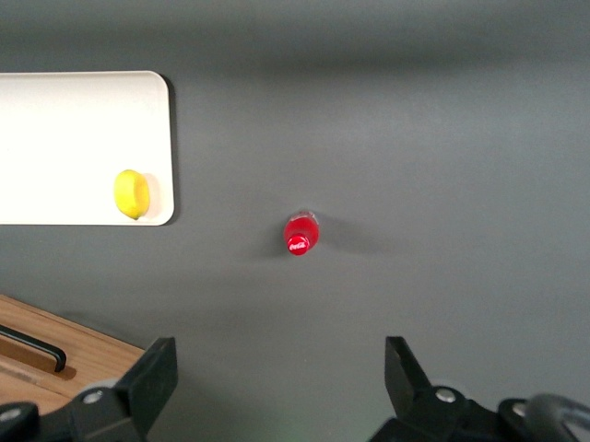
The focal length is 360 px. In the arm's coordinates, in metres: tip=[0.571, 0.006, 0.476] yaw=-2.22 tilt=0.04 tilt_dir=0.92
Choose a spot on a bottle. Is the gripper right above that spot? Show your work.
Bottle: pixel (301, 229)
Spot straight below the gripper: (305, 222)
Gap right in the image ≈ -0.005 m
Gap up in the image ≈ -0.007 m
Image right, in the arm's axes = (cos(yaw), sin(yaw)) = (cos(-2.22), sin(-2.22)) = (-0.605, -0.797)
Image up, in the arm's axes = (-sin(yaw), cos(yaw)) = (0.797, -0.605)
Move = gap right × image right + gap up × image up = -0.005 × (-0.605, -0.797) + (-0.007) × (0.797, -0.605) = (-0.003, 0.008) m
New position = tip + move = (0.571, 0.006) + (-0.003, 0.008) = (0.568, 0.014) m
Length of the move = √((-0.003)² + 0.008²) = 0.009 m
Lined up (within 0.02 m)? 0.009 < 0.02, so yes
